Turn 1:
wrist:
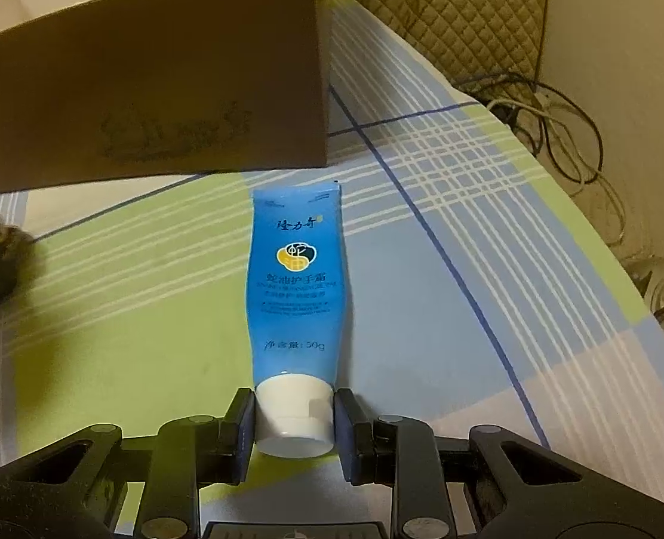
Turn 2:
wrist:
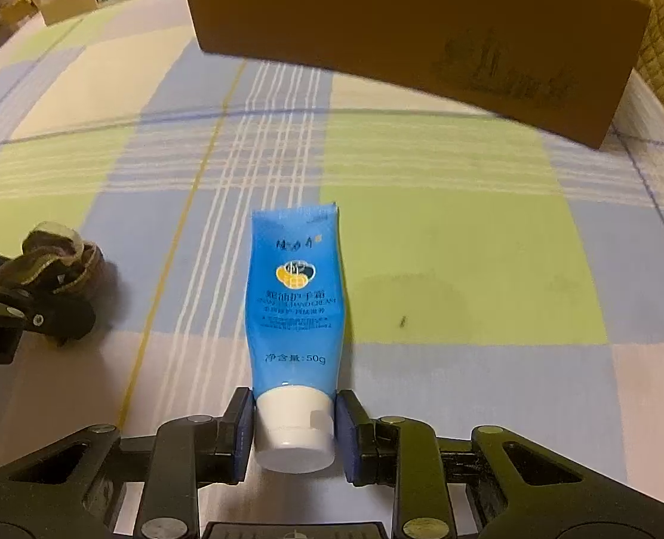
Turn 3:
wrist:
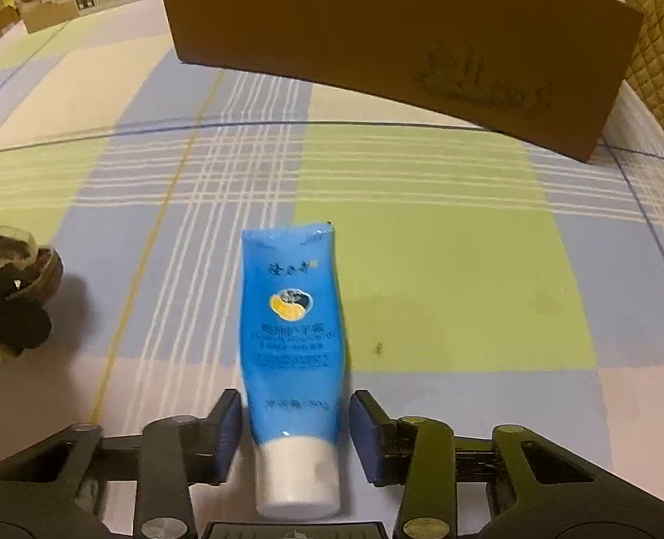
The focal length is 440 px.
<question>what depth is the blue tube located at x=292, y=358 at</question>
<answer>14.8cm</answer>
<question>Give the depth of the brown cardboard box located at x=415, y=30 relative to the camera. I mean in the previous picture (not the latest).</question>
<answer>26.9cm</answer>
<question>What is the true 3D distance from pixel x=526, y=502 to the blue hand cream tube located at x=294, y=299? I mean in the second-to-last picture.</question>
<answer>11.8cm</answer>
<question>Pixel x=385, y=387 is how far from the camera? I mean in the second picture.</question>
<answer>18.3cm</answer>
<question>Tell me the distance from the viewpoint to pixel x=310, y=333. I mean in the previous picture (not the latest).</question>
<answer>15.4cm</answer>
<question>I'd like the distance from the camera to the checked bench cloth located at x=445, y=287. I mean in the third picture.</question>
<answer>20.8cm</answer>
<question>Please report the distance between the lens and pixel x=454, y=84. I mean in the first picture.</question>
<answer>75.1cm</answer>
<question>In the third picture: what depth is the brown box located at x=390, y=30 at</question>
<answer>25.9cm</answer>
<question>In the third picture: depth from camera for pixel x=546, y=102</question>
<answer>25.0cm</answer>
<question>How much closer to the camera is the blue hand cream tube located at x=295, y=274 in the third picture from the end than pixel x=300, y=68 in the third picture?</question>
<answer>13.5cm</answer>
